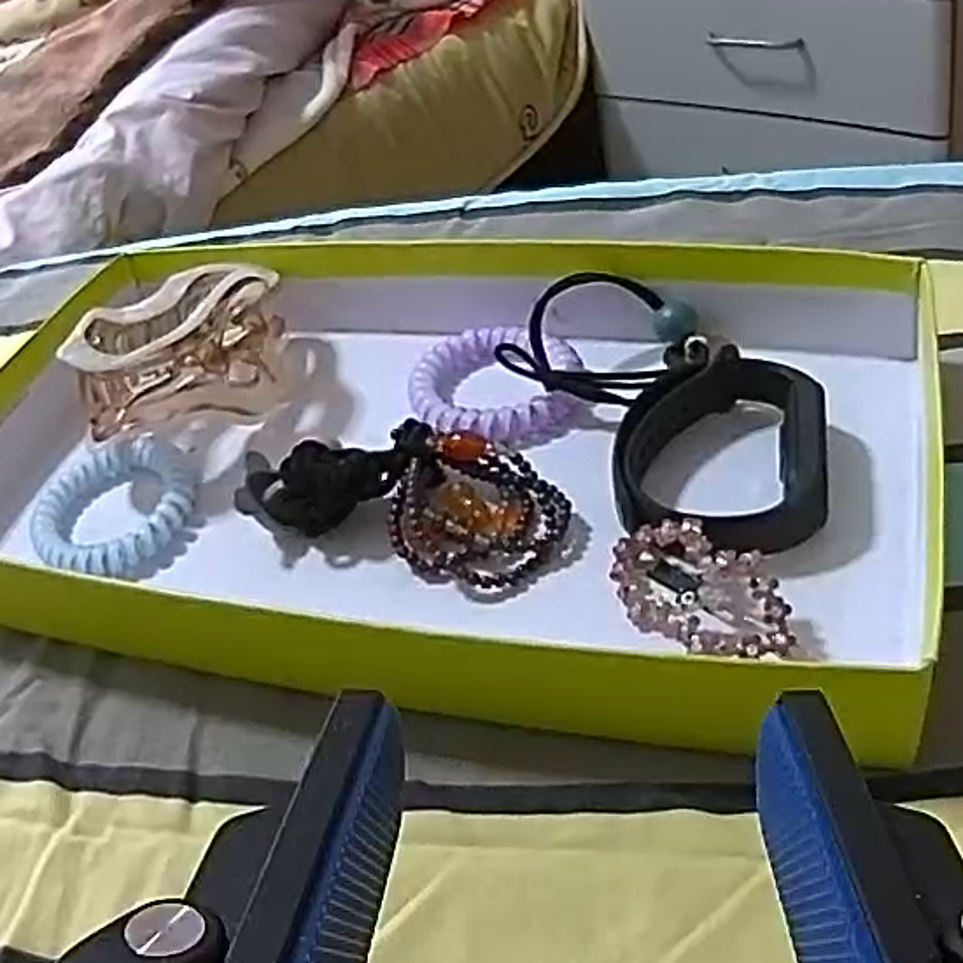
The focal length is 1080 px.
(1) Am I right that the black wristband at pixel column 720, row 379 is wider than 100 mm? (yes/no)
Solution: no
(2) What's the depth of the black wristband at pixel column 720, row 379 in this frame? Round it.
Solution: Roughly 29 cm from the viewpoint.
